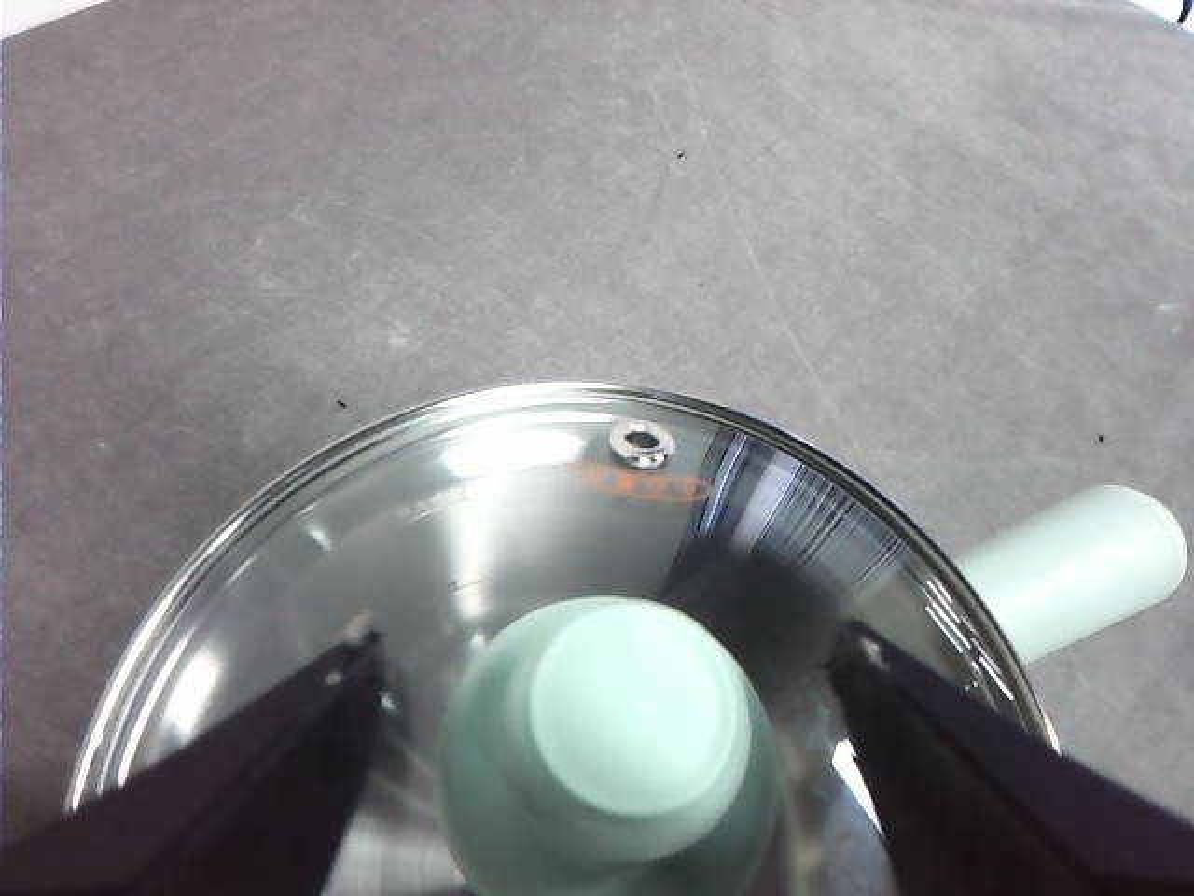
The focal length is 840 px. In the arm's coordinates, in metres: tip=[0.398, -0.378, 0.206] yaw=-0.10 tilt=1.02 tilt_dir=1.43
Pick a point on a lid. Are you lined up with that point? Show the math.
Lid: pixel (560, 504)
Going straight down, the gripper lands at: (617, 652)
Error right in the picture: about -0.009 m
Error up in the picture: about 0.039 m
Picture right, in the arm's axes = (cos(yaw), sin(yaw)) = (cos(-0.10), sin(-0.10)) = (0.995, -0.100)
Picture up, in the arm's axes = (-sin(yaw), cos(yaw)) = (0.100, 0.995)
Move = error right * picture right + error up * picture up = -0.009 * (0.995, -0.100) + 0.039 * (0.100, 0.995) = (-0.005, 0.040) m
Target = tip + move = (0.398, -0.378) + (-0.005, 0.040) = (0.393, -0.338) m
Distance to move = sqrt((-0.005)^2 + 0.040^2) = 0.040 m
Lined up (within 0.02 m)? 0.040 >= 0.02, so no
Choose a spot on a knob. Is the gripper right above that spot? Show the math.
Knob: pixel (625, 730)
Going straight down, the gripper lands at: (617, 652)
Error right in the picture: about 0.001 m
Error up in the picture: about -0.017 m
Picture right, in the arm's axes = (cos(yaw), sin(yaw)) = (cos(-0.10), sin(-0.10)) = (0.995, -0.100)
Picture up, in the arm's axes = (-sin(yaw), cos(yaw)) = (0.100, 0.995)
Move = error right * picture right + error up * picture up = 0.001 * (0.995, -0.100) + (-0.017) * (0.100, 0.995) = (-0.001, -0.017) m
Target = tip + move = (0.398, -0.378) + (-0.001, -0.017) = (0.397, -0.395) m
Distance to move = sqrt((-0.001)^2 + (-0.017)^2) = 0.017 m
Lined up (within 0.02 m)? 0.017 < 0.02, so yes
